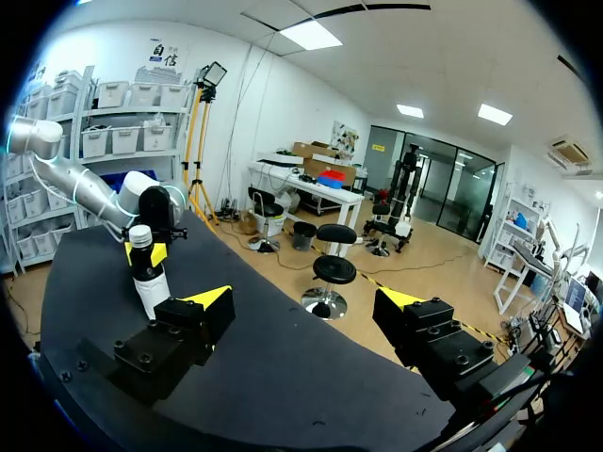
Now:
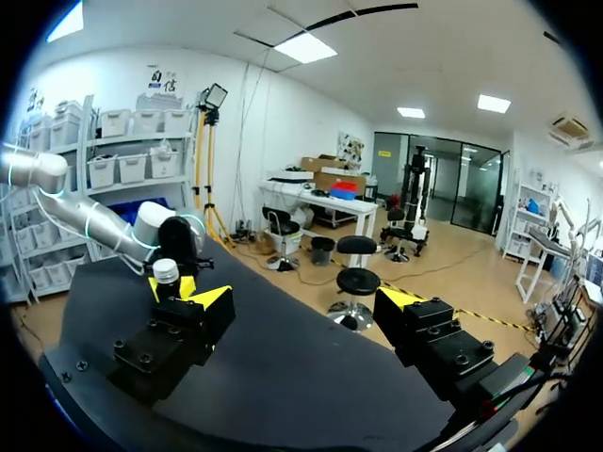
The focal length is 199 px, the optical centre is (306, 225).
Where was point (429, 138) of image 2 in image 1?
[425, 139]
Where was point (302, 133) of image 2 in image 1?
[298, 118]
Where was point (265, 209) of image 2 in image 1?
[251, 189]
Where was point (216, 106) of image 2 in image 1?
[213, 84]
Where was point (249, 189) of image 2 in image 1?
[238, 169]
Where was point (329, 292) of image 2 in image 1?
[305, 277]
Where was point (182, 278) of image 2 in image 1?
[155, 244]
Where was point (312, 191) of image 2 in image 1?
[300, 176]
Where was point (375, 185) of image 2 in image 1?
[365, 177]
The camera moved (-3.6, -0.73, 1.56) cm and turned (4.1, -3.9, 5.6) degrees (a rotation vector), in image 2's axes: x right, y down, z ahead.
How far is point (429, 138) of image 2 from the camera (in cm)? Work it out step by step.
Same point in image 1: (425, 139)
Lens distortion: too large to triangulate
Depth by eye ~ 414.8 cm
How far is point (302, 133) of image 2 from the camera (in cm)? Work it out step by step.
Same point in image 1: (298, 118)
Lens distortion: too large to triangulate
Depth by eye ~ 314.4 cm
